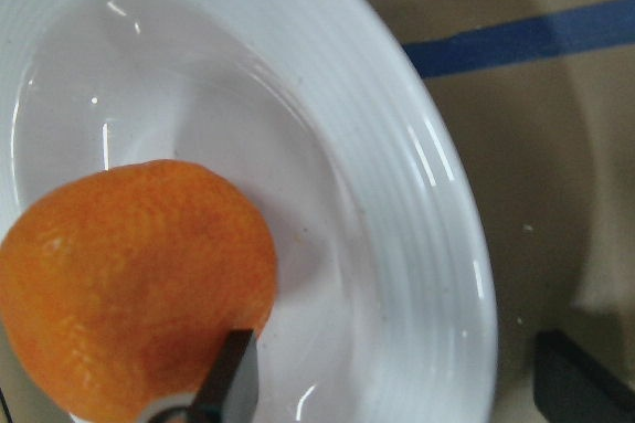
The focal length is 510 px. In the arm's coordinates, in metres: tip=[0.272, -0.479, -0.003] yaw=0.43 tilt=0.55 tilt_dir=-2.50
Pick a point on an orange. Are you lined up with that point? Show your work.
Orange: pixel (130, 268)
Spot straight below the gripper: (393, 342)
Error right in the image ≈ -0.039 m
Error up in the image ≈ 0.040 m
Image right, in the arm's axes = (cos(yaw), sin(yaw)) = (cos(0.43), sin(0.43)) = (0.909, 0.417)
Image up, in the arm's axes = (-sin(yaw), cos(yaw)) = (-0.417, 0.909)
Move = error right · image right + error up · image up = -0.039 · (0.909, 0.417) + 0.040 · (-0.417, 0.909) = (-0.052, 0.020) m
Goal = tip + move = (0.272, -0.479) + (-0.052, 0.020) = (0.220, -0.459) m
Distance to move = √((-0.052)² + 0.020²) = 0.056 m
Lined up (within 0.02 m)? 0.056 ≥ 0.02, so no
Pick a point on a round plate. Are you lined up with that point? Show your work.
Round plate: pixel (175, 25)
Spot straight below the gripper: (393, 342)
Error right in the image ≈ -0.054 m
Error up in the image ≈ 0.098 m
Image right, in the arm's axes = (cos(yaw), sin(yaw)) = (cos(0.43), sin(0.43)) = (0.909, 0.417)
Image up, in the arm's axes = (-sin(yaw), cos(yaw)) = (-0.417, 0.909)
Move = error right · image right + error up · image up = -0.054 · (0.909, 0.417) + 0.098 · (-0.417, 0.909) = (-0.090, 0.067) m
Goal = tip + move = (0.272, -0.479) + (-0.090, 0.067) = (0.182, -0.412) m
Distance to move = √((-0.090)² + 0.067²) = 0.112 m
Lined up (within 0.02 m)? 0.112 ≥ 0.02, so no
